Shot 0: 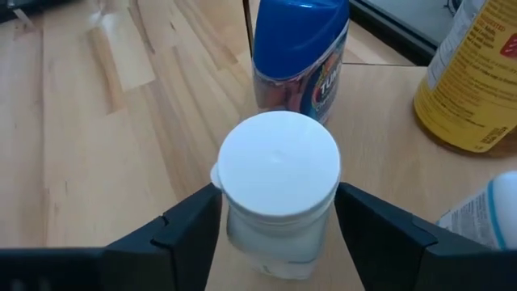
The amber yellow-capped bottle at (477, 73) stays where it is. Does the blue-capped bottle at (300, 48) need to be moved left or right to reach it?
right
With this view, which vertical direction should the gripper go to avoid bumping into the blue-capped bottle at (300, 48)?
down
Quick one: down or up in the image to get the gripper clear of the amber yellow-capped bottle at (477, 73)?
down
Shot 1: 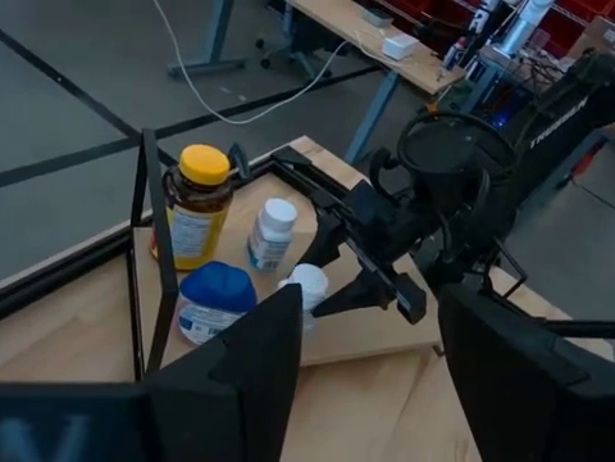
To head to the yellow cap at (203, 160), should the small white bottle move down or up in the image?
up
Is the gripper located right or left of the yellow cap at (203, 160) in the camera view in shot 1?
right
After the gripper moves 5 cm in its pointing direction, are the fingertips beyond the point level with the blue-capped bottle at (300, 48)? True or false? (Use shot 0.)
True
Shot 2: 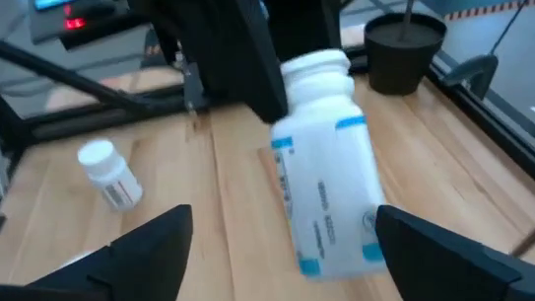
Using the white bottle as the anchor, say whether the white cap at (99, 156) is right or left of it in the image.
left
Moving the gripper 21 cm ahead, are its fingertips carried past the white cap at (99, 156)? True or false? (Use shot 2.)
False
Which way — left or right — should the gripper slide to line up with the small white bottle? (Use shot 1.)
left
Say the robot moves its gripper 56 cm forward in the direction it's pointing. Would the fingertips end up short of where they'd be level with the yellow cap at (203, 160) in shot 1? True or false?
False
